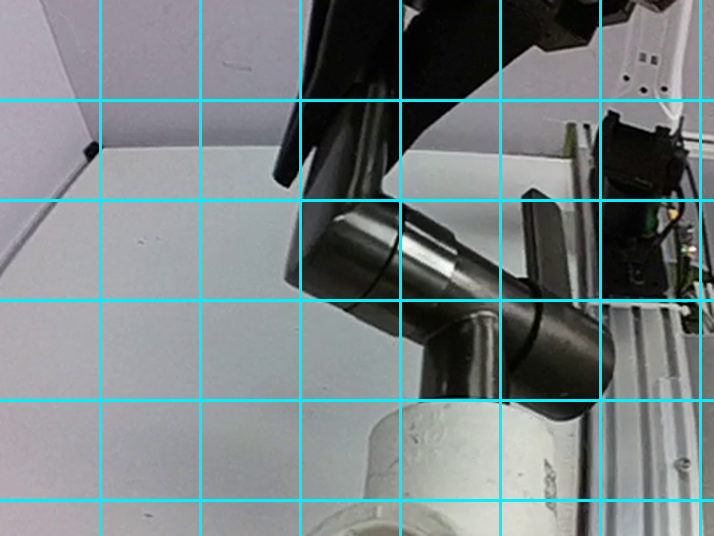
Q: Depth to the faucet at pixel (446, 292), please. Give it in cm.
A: 12.2 centimeters
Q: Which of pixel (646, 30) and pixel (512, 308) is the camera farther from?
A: pixel (646, 30)
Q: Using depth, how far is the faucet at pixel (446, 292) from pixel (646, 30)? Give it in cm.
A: 43.4 centimeters
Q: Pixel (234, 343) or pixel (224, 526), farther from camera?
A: pixel (234, 343)
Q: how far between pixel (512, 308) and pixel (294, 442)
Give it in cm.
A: 38.7 centimeters
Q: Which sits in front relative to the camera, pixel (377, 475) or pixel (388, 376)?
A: pixel (377, 475)
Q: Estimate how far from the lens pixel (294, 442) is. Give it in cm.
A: 47.9 centimeters
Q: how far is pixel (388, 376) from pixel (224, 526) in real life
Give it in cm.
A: 19.1 centimeters
